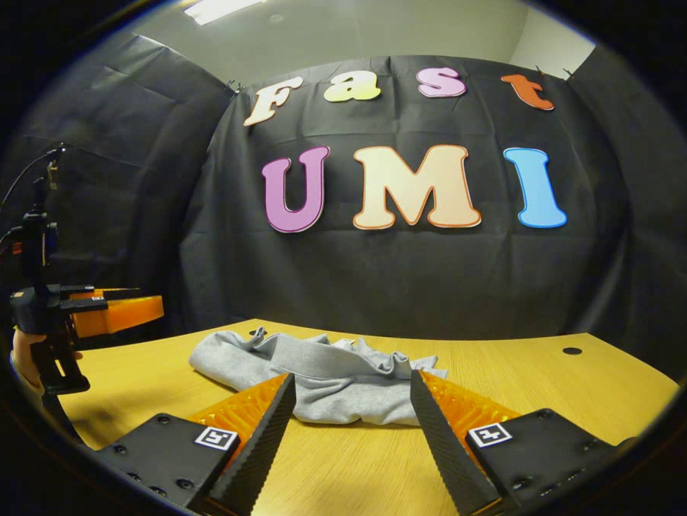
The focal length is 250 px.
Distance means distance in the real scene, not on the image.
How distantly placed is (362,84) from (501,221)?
0.760 metres

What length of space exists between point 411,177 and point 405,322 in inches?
17.93

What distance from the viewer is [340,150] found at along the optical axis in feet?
2.366

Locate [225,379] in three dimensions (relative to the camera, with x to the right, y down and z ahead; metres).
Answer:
(-0.190, 0.216, 0.311)

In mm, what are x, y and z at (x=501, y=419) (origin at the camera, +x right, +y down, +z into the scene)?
(67, 79, 65)

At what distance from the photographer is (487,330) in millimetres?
537

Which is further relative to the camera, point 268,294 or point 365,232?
point 268,294

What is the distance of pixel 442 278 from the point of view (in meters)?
0.597

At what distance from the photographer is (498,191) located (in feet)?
1.792

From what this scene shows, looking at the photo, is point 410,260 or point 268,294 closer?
point 410,260

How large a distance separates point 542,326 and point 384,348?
0.443 metres

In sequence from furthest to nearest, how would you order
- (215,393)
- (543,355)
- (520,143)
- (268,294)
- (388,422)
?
(268,294), (520,143), (543,355), (215,393), (388,422)

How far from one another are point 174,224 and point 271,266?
21.11 inches

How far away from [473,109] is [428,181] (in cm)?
36.8

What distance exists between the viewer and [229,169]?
89.0cm

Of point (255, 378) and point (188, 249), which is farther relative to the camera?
point (188, 249)

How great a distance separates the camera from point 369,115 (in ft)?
2.283

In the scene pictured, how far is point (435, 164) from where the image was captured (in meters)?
0.615

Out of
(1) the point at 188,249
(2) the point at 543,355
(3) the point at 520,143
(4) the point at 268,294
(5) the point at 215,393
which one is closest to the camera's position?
(5) the point at 215,393

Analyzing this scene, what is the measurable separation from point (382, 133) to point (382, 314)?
623 mm

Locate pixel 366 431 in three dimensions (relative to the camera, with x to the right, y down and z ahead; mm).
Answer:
(25, 244, 230)

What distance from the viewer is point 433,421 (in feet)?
0.276

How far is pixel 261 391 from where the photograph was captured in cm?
11.1
